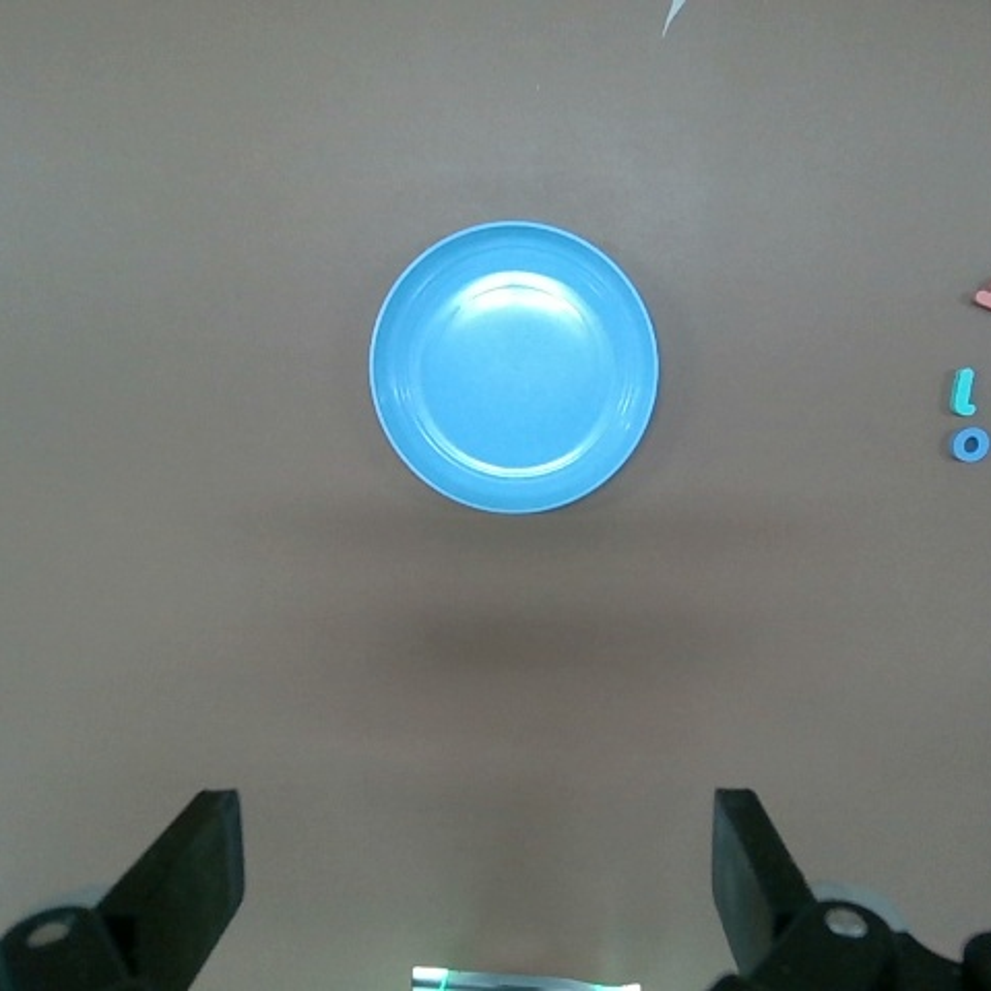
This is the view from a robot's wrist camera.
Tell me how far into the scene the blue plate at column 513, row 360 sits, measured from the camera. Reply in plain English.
Measured from the camera, the blue plate at column 513, row 360 is 0.562 m away.
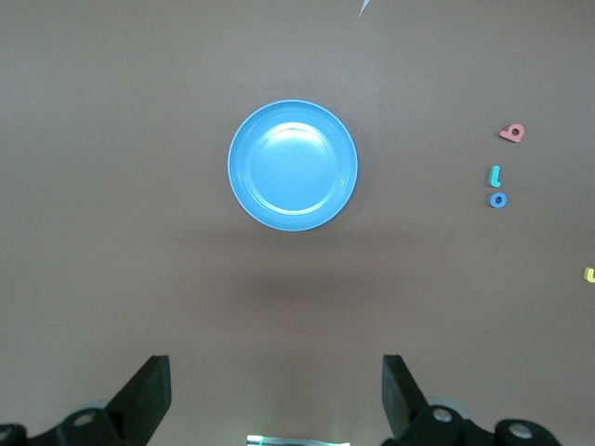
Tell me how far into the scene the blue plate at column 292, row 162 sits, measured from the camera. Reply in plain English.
Measured from the camera, the blue plate at column 292, row 162 is 0.562 m away.
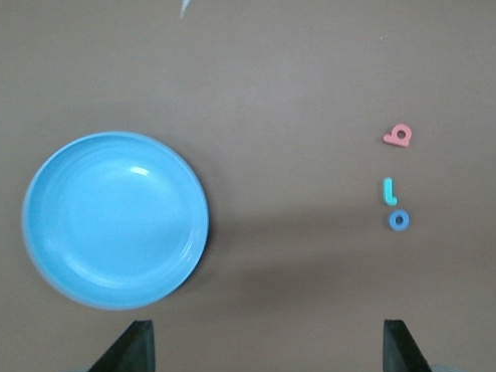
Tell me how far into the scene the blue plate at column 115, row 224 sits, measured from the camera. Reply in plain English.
Measured from the camera, the blue plate at column 115, row 224 is 0.446 m away.
